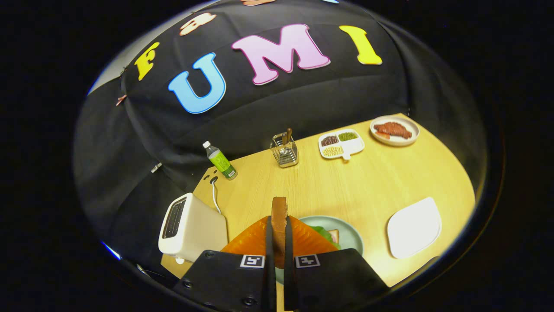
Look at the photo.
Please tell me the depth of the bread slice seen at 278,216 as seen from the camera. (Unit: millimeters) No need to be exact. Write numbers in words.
One hundred twenty-seven millimetres.
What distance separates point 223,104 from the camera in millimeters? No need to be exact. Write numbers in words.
Five hundred sixty-seven millimetres.
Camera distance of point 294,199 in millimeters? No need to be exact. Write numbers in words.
Three hundred seventy-eight millimetres.
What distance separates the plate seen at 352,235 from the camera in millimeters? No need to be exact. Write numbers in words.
Two hundred sixteen millimetres.
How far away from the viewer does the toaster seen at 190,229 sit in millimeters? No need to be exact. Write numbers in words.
Two hundred eleven millimetres.
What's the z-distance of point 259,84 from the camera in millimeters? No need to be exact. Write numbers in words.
Five hundred five millimetres.
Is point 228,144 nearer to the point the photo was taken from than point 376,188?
No.
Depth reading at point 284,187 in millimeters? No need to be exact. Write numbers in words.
Four hundred thirty-three millimetres.
